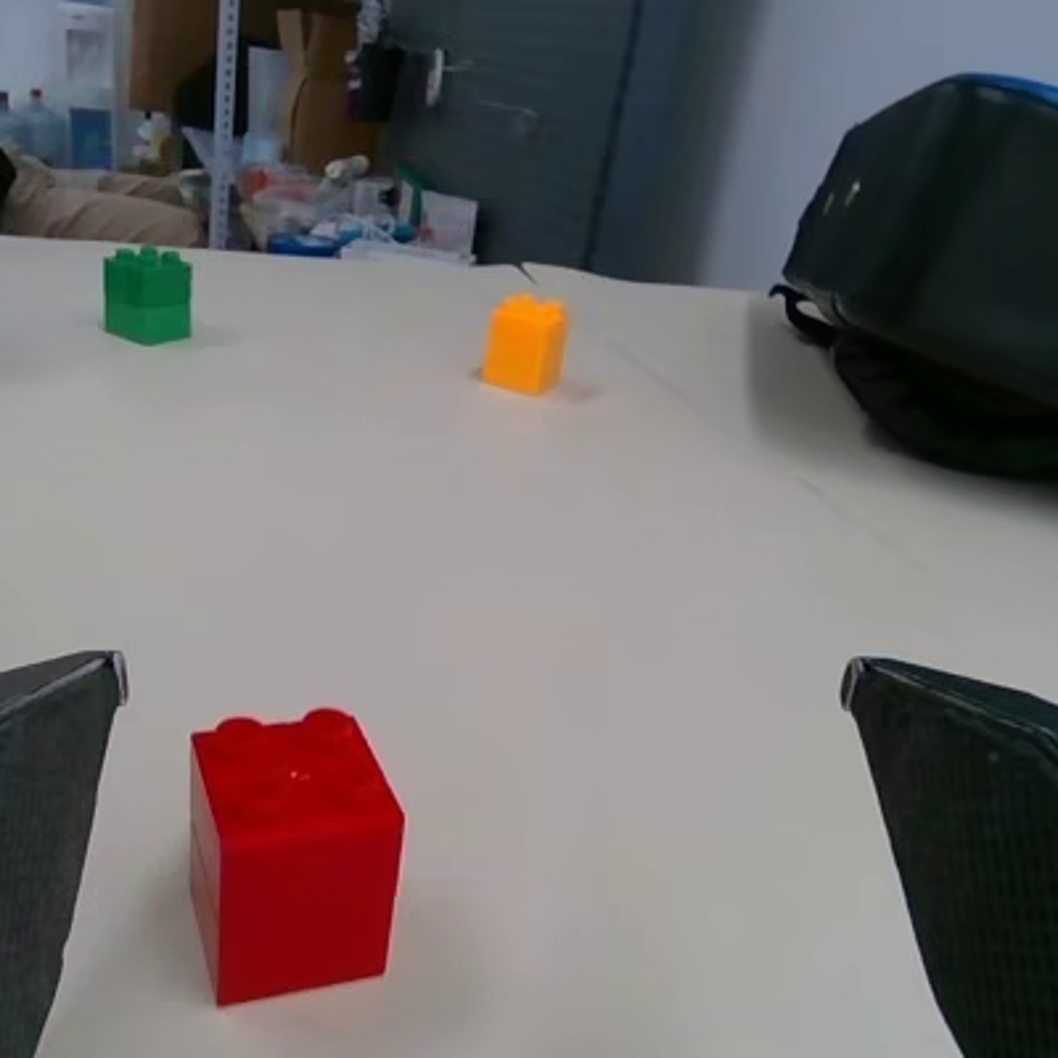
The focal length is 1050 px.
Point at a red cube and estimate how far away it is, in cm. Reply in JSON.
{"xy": [292, 850], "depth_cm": 17.9}
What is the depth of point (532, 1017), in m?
0.193
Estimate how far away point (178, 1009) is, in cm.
18.6
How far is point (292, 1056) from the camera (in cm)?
18.1
